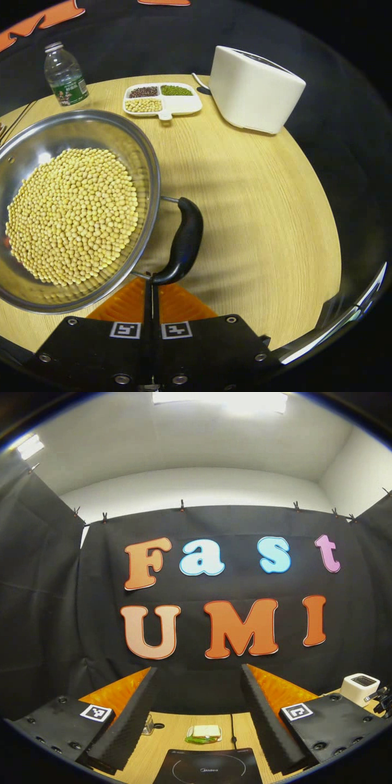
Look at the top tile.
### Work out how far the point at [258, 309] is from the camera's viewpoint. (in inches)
The point at [258, 309] sits about 6.6 inches away.

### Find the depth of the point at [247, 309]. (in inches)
The depth is 6.5 inches.

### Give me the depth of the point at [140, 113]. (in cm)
That's 28.2 centimetres.

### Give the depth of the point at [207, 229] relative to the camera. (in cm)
That's 20.9 centimetres.

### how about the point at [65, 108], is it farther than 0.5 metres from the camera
no

